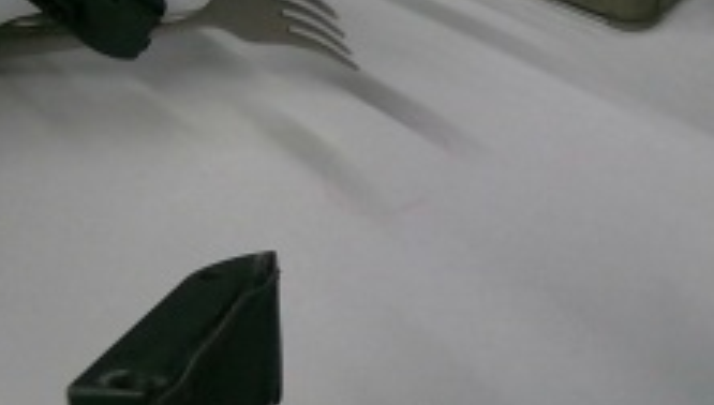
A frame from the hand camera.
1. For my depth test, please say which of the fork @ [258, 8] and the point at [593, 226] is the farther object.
The fork @ [258, 8] is more distant.
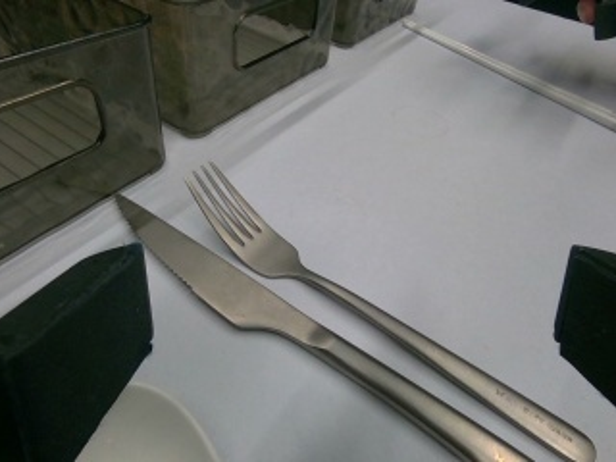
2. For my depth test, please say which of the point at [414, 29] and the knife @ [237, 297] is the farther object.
The point at [414, 29] is more distant.
